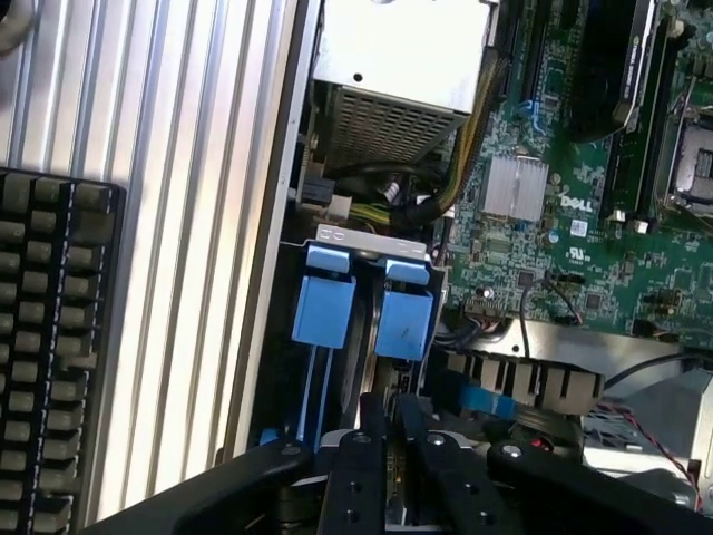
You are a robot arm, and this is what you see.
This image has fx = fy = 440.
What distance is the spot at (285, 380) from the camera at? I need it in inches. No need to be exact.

8 in

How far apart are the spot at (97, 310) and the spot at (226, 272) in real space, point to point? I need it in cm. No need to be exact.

9 cm

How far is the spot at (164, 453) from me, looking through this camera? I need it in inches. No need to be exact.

13 in

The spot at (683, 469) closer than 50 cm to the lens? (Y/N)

Y

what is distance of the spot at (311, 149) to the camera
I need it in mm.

196 mm

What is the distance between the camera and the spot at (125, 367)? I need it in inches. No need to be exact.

13 in

